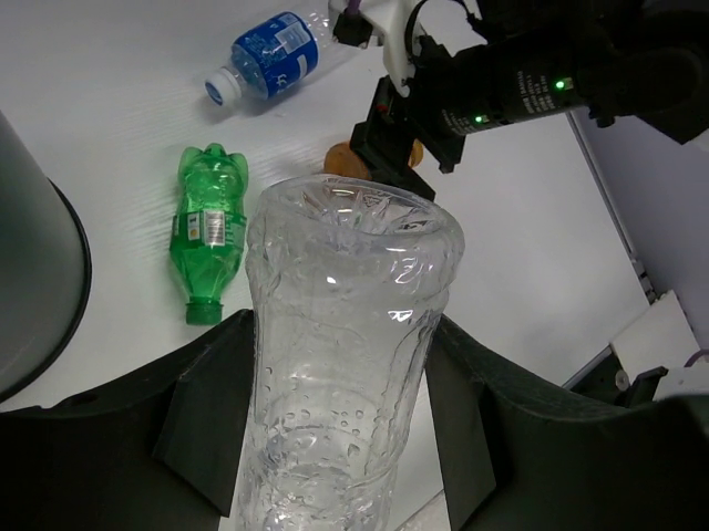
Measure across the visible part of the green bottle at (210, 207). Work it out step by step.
Actual span ≈ 15.9 cm
Endpoints: (197, 325), (218, 143)
Span in the image = √((218 − 197)² + (325 − 143)²) = 183 px
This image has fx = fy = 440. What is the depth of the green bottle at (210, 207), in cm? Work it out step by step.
Depth = focal length × actual span ÷ span in the image = 440 × 15.9 ÷ 183 = 38.2 cm
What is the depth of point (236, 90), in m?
0.414
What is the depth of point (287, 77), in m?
0.434
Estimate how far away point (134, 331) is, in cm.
37.7
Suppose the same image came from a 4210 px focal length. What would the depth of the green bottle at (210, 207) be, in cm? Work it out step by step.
Depth = focal length × actual span ÷ span in the image = 4210 × 15.9 ÷ 183 = 365.8 cm
